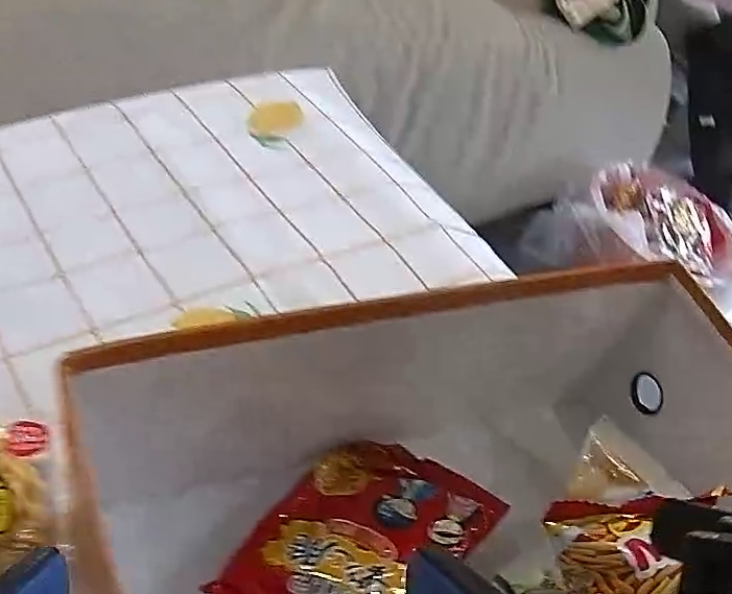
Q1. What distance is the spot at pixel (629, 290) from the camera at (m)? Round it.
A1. 0.37 metres

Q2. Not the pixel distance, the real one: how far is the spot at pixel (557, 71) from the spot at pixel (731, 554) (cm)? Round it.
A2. 81 centimetres

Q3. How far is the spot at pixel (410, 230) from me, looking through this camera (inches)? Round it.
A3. 20 inches

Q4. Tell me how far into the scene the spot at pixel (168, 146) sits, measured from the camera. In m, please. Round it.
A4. 0.52 metres

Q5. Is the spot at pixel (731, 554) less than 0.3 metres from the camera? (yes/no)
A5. yes

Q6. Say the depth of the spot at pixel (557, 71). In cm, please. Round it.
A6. 91 centimetres

